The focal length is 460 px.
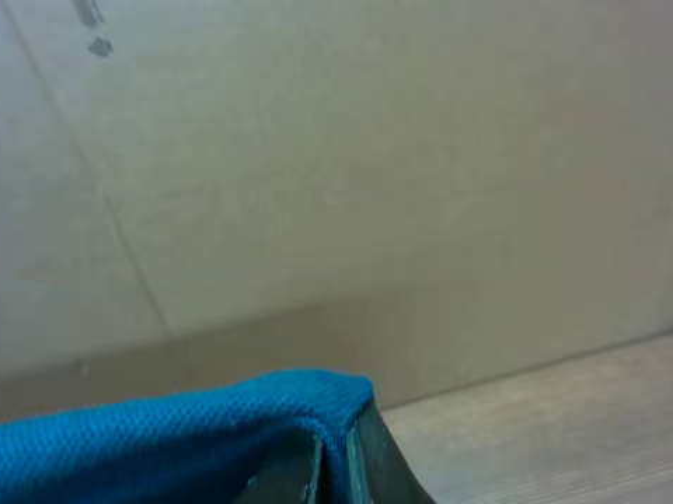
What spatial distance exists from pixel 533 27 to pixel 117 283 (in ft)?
1.42

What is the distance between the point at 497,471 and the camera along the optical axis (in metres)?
0.53

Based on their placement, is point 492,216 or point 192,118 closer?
point 192,118

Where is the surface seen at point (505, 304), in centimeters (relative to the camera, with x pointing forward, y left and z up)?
(54.7, -20.3, -6.3)

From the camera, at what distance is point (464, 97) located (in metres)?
0.39

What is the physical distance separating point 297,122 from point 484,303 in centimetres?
31.2

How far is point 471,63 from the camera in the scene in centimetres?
37.6

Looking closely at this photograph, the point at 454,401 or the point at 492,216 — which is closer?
the point at 492,216

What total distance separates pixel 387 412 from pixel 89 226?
43.3 cm

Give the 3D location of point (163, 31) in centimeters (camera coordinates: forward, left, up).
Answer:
(32.2, 12.4, 15.8)

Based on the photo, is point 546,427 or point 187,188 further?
point 546,427

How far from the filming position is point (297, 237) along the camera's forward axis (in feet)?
1.44

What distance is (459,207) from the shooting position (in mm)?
455

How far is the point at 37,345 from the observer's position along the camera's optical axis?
453 mm

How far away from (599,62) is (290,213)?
304 mm

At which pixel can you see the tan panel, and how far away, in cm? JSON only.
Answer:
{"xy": [450, 168], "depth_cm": 42.8}

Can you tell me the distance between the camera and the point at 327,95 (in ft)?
1.21

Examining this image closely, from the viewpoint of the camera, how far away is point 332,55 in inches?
13.86
